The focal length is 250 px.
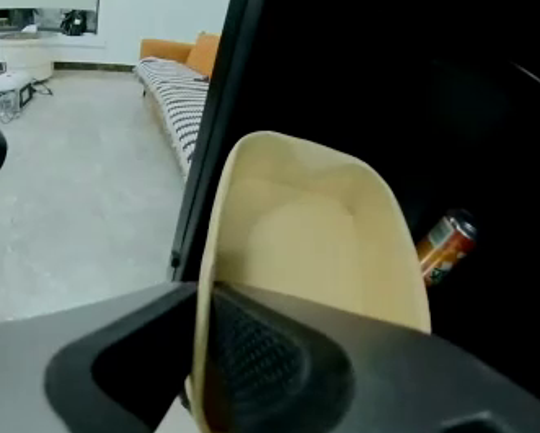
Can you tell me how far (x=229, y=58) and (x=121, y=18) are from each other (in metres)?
2.841

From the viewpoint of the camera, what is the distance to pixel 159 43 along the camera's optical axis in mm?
1508

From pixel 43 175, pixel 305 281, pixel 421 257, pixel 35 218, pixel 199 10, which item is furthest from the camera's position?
pixel 199 10

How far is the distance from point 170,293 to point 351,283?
0.393 feet

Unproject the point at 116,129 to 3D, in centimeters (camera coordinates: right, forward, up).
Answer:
(-98.9, 132.3, 54.5)

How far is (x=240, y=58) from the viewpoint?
15.1 centimetres

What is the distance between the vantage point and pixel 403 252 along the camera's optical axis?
0.529 ft

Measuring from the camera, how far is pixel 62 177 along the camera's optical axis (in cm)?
89.7

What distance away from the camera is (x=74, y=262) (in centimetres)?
70.4

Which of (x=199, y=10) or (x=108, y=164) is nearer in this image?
(x=108, y=164)

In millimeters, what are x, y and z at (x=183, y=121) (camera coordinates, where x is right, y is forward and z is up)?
(-368, 971, 410)

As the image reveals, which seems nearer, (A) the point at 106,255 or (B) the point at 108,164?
(A) the point at 106,255

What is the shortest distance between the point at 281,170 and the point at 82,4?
302.8 centimetres

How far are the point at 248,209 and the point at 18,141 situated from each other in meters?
1.600

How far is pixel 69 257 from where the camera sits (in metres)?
0.704

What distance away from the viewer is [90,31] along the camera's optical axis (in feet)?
5.437

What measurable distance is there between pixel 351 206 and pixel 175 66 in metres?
1.883

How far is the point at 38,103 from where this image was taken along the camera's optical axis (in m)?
1.153

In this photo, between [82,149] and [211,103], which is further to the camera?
[82,149]

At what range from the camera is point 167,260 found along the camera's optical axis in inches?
35.25

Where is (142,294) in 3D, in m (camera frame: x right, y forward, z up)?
(-0.048, 0.088, -0.033)

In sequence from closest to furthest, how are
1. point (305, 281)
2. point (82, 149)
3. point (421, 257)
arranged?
point (305, 281) < point (421, 257) < point (82, 149)

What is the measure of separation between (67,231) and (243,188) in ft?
3.188
